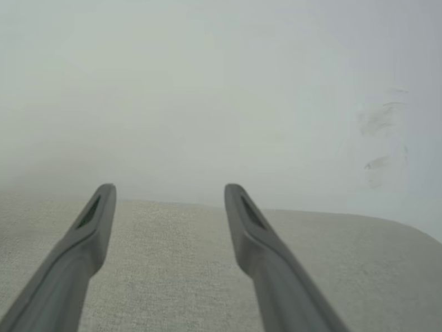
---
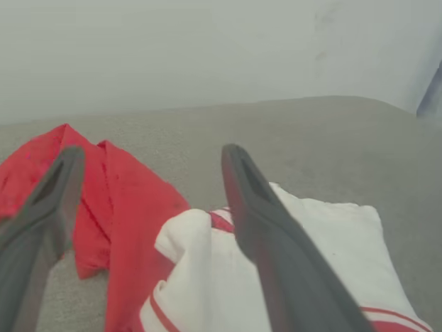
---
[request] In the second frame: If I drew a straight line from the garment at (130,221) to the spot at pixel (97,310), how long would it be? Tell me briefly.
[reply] 2.2 inches or so.
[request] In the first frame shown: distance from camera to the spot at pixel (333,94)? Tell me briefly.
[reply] That's 22.4 inches.
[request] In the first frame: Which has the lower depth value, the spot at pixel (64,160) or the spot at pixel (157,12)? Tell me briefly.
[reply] Pretty sure it's the spot at pixel (157,12).
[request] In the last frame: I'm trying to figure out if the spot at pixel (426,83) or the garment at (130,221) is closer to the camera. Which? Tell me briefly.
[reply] The garment at (130,221) is nearer.
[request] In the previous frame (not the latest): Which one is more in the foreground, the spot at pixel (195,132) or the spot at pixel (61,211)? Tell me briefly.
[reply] The spot at pixel (61,211) is nearer.
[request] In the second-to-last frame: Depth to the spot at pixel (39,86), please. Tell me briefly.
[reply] Around 20.1 inches.
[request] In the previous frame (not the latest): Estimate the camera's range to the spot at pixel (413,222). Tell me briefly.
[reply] Estimated at 26.7 inches.
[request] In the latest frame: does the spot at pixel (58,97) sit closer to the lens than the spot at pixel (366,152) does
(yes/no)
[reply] no
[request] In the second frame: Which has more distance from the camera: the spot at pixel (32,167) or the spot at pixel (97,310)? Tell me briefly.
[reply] Farther: the spot at pixel (32,167)
